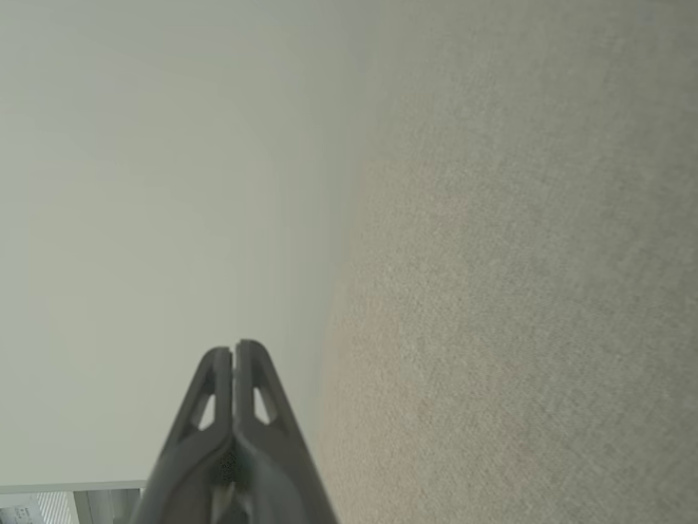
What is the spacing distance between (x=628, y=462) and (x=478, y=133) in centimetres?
13.7

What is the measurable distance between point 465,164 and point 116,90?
37.6 cm

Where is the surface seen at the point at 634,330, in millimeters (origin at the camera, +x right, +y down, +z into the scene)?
(78, 20, 163)

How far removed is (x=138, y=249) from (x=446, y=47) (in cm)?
40.7

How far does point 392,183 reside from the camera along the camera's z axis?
0.339m

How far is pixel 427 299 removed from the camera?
11.04 inches

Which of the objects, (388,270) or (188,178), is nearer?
(388,270)

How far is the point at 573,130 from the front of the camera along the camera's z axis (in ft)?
0.619

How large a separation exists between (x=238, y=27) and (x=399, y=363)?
0.360 meters

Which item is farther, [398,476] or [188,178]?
[188,178]

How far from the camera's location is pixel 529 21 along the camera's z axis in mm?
212

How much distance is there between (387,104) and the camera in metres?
0.355

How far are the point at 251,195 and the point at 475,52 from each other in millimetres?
364

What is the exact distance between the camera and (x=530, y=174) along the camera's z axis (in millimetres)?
206

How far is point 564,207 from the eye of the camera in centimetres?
19.0

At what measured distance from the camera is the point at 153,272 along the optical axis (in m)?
0.576

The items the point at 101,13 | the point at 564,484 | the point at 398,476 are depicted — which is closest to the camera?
the point at 564,484

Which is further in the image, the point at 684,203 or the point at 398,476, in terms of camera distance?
the point at 398,476

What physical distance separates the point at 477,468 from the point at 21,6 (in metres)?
0.501

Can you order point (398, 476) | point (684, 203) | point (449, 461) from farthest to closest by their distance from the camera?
point (398, 476), point (449, 461), point (684, 203)

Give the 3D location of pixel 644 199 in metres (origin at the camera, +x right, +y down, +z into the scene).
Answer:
(0.078, -0.016, 0.163)

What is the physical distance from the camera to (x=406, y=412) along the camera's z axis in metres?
0.304

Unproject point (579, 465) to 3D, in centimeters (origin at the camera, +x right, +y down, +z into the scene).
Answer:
(7.2, 6.5, 17.8)
